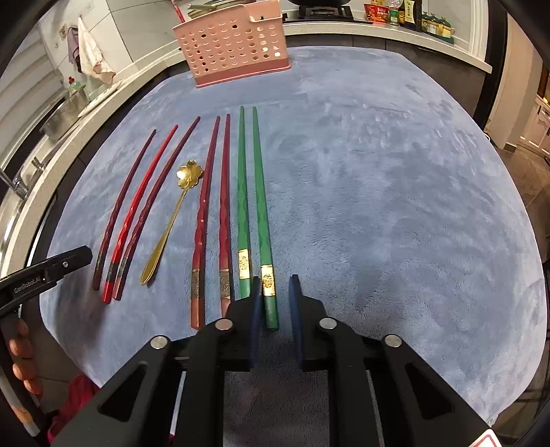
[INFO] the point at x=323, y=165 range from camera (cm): 16.5
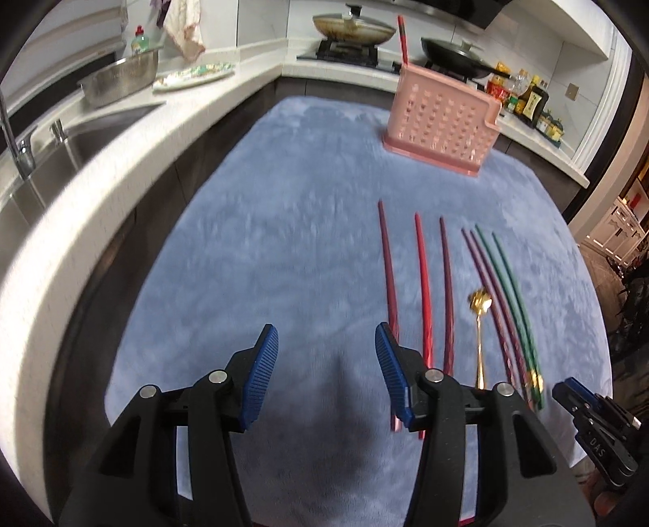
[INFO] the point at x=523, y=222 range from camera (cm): 31.9
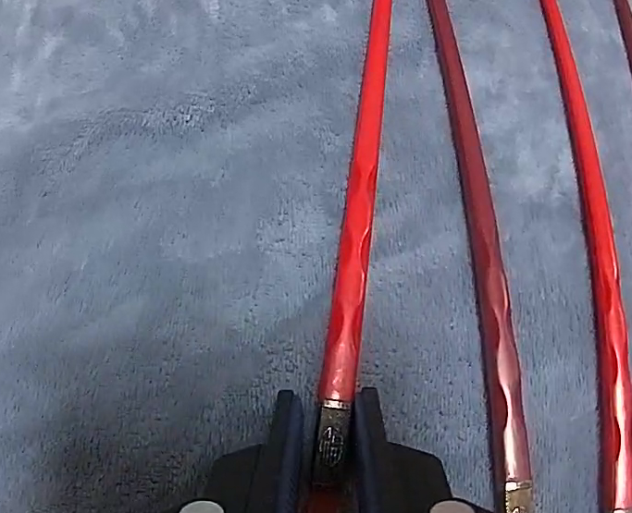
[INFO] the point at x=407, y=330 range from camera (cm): 12.9
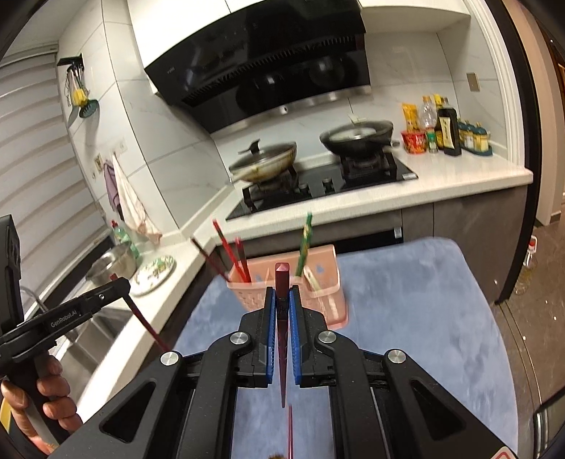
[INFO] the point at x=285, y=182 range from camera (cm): 99.3
